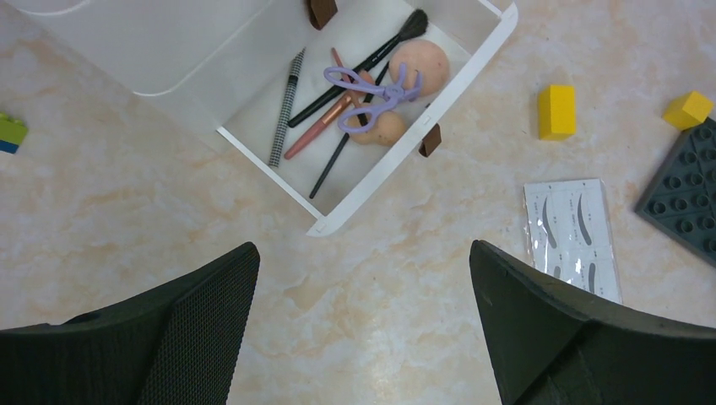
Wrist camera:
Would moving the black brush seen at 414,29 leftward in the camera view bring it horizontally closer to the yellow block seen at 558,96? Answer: no
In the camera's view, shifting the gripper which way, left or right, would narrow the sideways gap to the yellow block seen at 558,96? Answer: right
